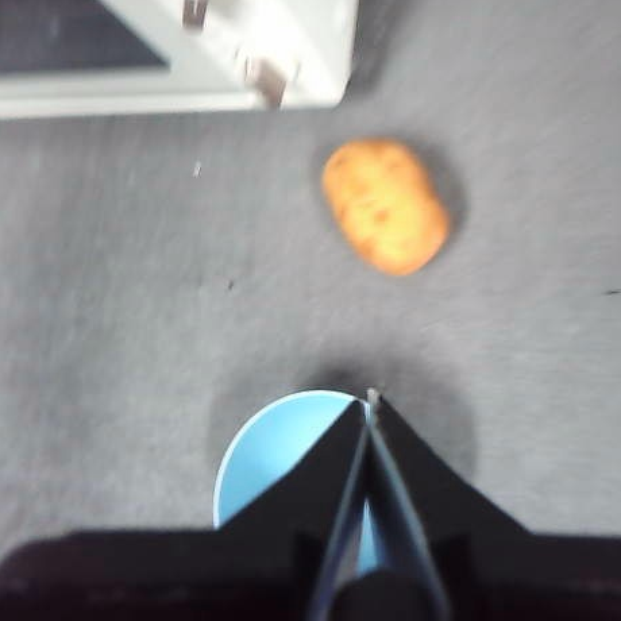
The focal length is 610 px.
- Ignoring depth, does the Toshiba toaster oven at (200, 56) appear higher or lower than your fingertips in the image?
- Higher
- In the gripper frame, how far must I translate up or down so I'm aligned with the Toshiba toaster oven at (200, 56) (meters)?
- Up by 0.074 meters
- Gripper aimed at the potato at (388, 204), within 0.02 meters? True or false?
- True
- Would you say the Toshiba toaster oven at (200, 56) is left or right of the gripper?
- Left
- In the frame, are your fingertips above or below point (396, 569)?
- Above
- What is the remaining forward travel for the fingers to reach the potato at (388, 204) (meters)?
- About 0.225 meters
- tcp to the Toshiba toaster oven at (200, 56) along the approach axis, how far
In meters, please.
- About 0.273 meters
